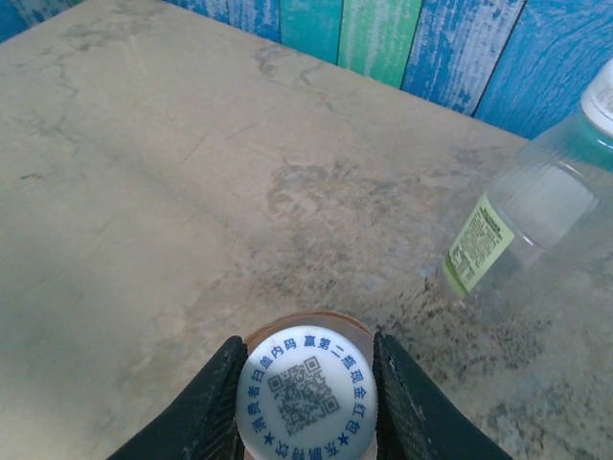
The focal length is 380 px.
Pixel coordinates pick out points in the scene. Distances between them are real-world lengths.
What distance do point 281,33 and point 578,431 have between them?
0.54m

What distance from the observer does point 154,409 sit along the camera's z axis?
0.26m

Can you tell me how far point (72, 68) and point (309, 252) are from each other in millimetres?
416

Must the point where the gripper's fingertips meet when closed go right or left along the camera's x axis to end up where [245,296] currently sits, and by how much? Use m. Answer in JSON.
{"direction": "left", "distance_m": 0.052}

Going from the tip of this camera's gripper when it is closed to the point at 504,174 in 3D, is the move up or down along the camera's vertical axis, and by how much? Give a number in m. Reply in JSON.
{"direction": "up", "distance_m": 0.062}

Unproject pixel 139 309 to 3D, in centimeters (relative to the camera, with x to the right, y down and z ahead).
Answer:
(-13.6, 6.6, 30.4)

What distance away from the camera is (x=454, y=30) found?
1.290 ft

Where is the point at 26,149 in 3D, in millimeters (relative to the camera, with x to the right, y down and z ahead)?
(-307, -86, 406)

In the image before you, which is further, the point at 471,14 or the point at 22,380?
the point at 471,14

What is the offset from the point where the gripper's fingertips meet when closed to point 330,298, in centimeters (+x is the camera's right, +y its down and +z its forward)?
(1.8, 2.5, 21.2)

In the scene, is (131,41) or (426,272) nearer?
(426,272)

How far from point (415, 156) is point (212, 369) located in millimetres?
362

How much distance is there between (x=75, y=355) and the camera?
283 mm

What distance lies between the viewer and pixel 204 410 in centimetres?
6.0

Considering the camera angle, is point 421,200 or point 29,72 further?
point 29,72

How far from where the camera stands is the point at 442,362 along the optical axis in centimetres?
27.9

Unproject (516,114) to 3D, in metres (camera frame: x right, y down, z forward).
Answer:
(0.234, -0.126, 0.415)

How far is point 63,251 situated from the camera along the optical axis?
334 mm

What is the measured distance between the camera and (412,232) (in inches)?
13.48

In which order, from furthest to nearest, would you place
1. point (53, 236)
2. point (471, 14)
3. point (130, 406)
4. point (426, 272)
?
1. point (471, 14)
2. point (53, 236)
3. point (426, 272)
4. point (130, 406)

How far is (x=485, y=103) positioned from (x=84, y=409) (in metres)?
0.48

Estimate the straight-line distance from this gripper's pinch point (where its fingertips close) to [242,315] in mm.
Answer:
215

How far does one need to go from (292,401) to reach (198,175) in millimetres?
335

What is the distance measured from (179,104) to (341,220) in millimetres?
249

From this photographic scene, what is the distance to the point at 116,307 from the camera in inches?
11.99

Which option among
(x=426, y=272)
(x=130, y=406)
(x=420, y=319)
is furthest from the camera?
(x=426, y=272)

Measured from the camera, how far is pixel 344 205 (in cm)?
36.0
